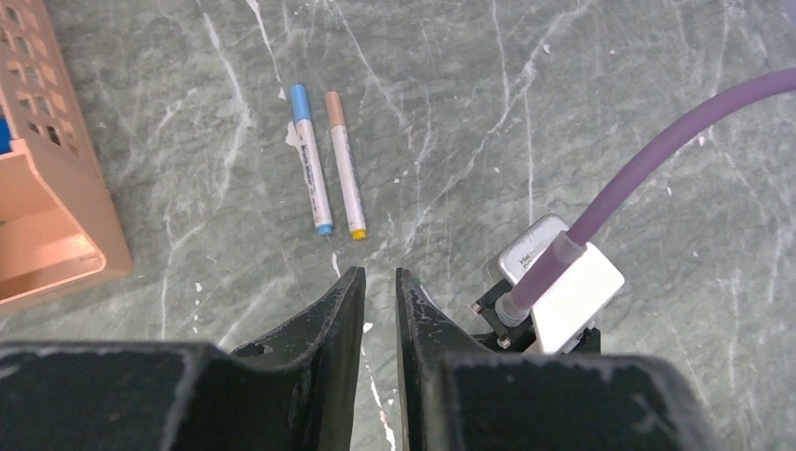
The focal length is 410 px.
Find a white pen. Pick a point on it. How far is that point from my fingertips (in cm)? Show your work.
Where the fingertips would meet: at (380, 275), depth ≈ 14.9 cm
White pen: at (352, 201), depth ≈ 32.2 cm
Forward = object depth - fingertip depth = 32.2 - 14.9 = 17.3 cm
Right of the fingertips ≈ -2.9 cm
Down from the fingertips ≈ -3.8 cm
Straight-line distance = √(forward² + right² + down²) = √(17.3² + (-2.9)² + (-3.8)²) = 17.9 cm
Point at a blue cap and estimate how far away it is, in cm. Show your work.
Position in the image: (297, 91)
Edge pixels: (296, 84), (302, 119)
Size in the image = √((302 - 296)² + (119 - 84)²) = 36 px
Actual size ≈ 2.9 cm
Depth = focal length × actual size / size in the image = 410 × 2.9 / 36 = 33.0 cm
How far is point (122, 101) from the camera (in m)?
0.304
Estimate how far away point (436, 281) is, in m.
0.336
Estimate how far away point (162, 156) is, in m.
0.304
